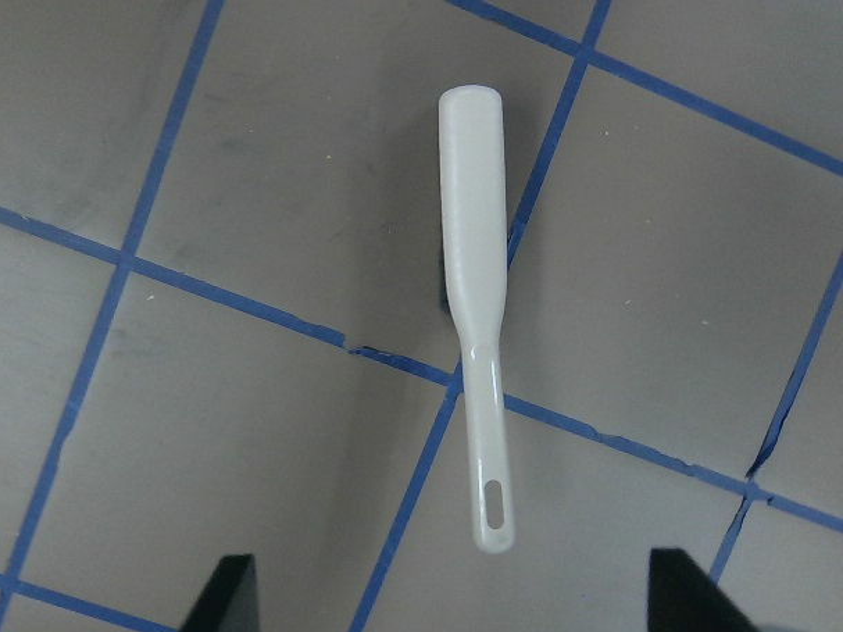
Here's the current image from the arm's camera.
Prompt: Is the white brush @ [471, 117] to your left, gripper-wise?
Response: No

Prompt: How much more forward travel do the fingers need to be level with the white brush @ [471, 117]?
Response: The white brush @ [471, 117]: 236 mm.

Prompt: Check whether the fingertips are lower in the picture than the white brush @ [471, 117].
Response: Yes.

